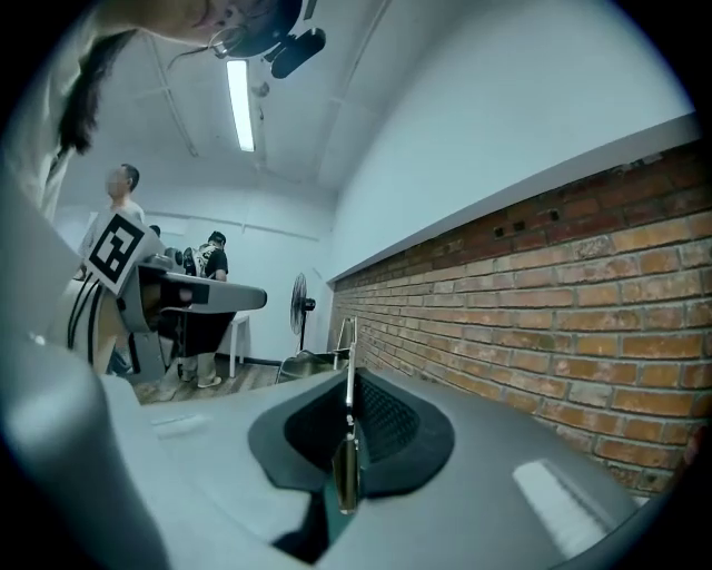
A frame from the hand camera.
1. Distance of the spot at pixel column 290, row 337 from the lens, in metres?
2.519 metres.
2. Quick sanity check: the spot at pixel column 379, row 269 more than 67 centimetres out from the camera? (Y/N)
Y.
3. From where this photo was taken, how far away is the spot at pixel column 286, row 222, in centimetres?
266.3 centimetres.
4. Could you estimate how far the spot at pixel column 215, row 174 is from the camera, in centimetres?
222.4 centimetres.
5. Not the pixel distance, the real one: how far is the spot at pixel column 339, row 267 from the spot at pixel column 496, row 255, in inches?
63.7 inches.
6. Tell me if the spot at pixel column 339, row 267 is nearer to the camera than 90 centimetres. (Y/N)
N.
